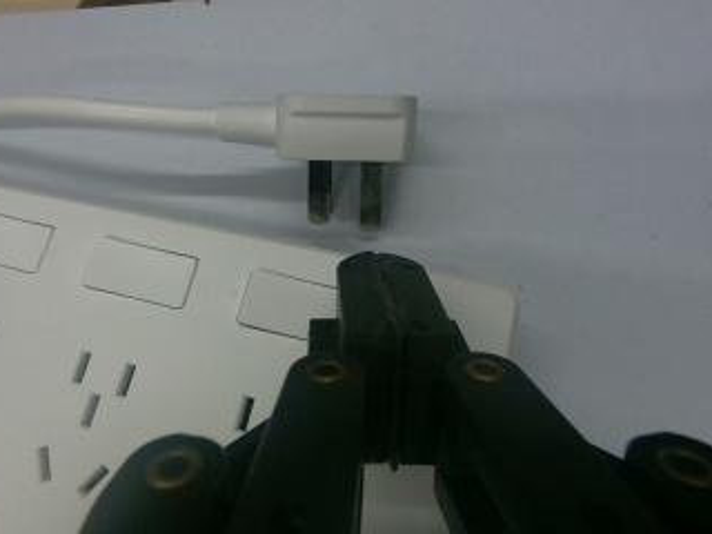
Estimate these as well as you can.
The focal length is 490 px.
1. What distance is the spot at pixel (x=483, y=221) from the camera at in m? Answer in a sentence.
It's about 0.141 meters away.
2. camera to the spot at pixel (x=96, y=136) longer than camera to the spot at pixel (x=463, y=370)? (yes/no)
yes
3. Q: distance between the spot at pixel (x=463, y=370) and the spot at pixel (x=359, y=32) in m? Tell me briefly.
Estimated: 0.133 meters.
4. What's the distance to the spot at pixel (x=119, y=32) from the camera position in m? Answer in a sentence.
It's 0.176 meters away.
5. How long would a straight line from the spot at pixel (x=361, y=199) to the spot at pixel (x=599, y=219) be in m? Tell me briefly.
Straight line: 0.067 meters.
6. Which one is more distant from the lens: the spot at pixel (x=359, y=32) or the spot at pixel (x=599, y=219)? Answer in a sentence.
The farther one is the spot at pixel (x=359, y=32).
